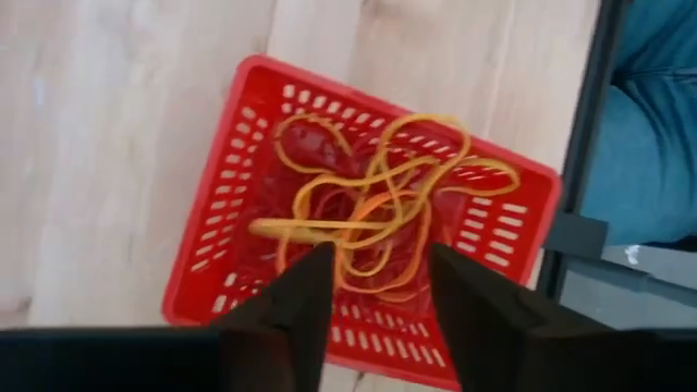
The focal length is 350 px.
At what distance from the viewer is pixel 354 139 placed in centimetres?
18.5

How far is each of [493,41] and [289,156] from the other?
0.463 feet

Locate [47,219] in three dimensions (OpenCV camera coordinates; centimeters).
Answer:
(-15.4, 1.0, 17.7)

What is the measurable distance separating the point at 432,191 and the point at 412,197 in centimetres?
1.5

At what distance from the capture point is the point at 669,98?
1.438 feet

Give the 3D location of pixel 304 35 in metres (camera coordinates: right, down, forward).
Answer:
(-0.026, -0.089, 0.192)

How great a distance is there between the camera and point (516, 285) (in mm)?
74

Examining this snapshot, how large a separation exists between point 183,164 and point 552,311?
0.590ft

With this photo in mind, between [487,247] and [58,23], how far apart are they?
244 millimetres

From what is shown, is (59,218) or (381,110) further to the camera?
(59,218)

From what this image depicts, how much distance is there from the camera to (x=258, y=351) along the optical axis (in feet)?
0.15

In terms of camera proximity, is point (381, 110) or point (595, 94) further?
point (595, 94)

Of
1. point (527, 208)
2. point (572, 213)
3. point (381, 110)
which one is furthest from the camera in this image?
point (572, 213)

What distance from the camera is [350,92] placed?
143 mm

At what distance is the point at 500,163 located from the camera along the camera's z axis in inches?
6.32

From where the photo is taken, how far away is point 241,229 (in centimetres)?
18.9

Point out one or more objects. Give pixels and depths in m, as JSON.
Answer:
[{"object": "red basket", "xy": [218, 271], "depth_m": 0.172}]

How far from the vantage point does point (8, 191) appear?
0.17 meters
